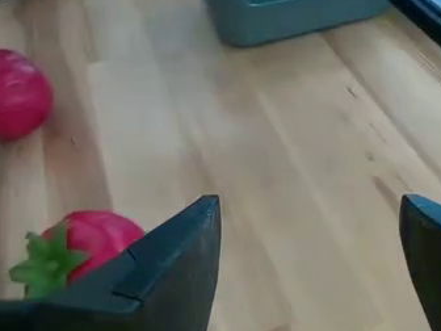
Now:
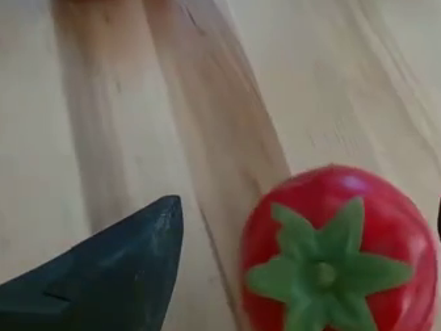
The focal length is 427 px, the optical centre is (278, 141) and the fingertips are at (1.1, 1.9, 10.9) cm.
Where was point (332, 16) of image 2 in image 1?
[168, 121]
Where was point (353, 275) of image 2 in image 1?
[65, 263]
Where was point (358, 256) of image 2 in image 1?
[66, 252]
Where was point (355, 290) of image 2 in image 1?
[64, 272]
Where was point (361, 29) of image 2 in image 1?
[188, 127]
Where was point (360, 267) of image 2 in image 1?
[67, 258]
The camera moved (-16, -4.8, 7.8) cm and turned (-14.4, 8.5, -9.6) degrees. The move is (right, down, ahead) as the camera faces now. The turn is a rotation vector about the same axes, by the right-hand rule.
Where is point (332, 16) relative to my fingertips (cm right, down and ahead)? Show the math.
Same point in image 1: (168, 121)
Lens distortion: small
With the camera's turn undone = (168, 121) rotated by (14.4, -8.5, 9.6) degrees = (104, -20)
Disparity in x = 104 - 332 = -228 px
Pixels from centre = 104 - 278 = -174 px
Depth = (focal length × move right - pixels from centre × move ahead) / disparity = (427 × (-16) - (-174) × 7.8) / (-228) = (-6832 - (-1357.2)) / (-228) = -5474.8 / (-228) = 24.0 cm
Right of the camera = (x - centre x) × depth / focal length = (332 - 278) × 24.0 / 427 = 3.0 cm
Down from the camera = (y - centre y) × depth / focal length = (16 - 141) × 24.0 / 427 = -7.0 cm
Offset = (right, down, depth) - fingertips = (3.0, -7.0, 24.0) - (1.1, 1.9, 10.9) = (1.9, -8.9, 13.1) cm
Is that point where the fingertips would close? no
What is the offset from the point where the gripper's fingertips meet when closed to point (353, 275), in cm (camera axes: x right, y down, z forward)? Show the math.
Same point in image 1: (65, 263)
Lens distortion: small
With the camera's turn undone = (65, 263) rotated by (14.4, -8.5, 9.6) degrees = (-23, 114)
Disparity in x = -23 - 353 = -376 px
Pixels from centre = -23 - 278 = -301 px
Depth = (focal length × move right - pixels from centre × move ahead) / disparity = (427 × (-16) - (-301) × 7.8) / (-376) = (-6832 - (-2347.8)) / (-376) = -4484.2 / (-376) = 11.9 cm
Right of the camera = (x - centre x) × depth / focal length = (353 - 278) × 11.9 / 427 = 2.1 cm
Down from the camera = (y - centre y) × depth / focal length = (275 - 141) × 11.9 / 427 = 3.7 cm
Offset = (right, down, depth) - fingertips = (2.1, 3.7, 11.9) - (1.1, 1.9, 10.9) = (1.0, 1.8, 1.0) cm
Is that point where the fingertips would close? no
